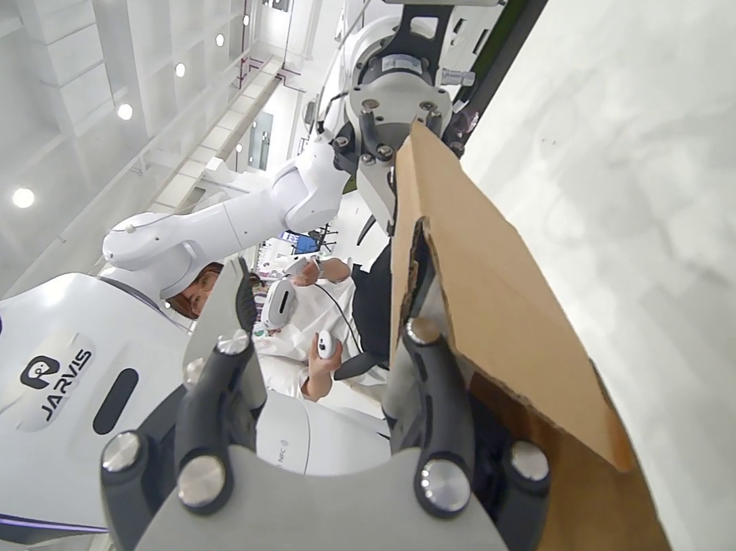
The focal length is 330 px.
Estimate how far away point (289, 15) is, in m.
5.996
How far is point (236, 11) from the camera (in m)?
6.028
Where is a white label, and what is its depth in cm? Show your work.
Location: (38, 390)
Edge pixels: (13, 427), (75, 334)
Apparent span = sqrt((75 - 13)^2 + (427 - 334)^2) = 112 px
True span ≈ 9.9 cm
Depth = focal length * true span / apparent span = 330 * 9.9 / 112 = 29.2 cm
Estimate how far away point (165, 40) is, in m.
4.790
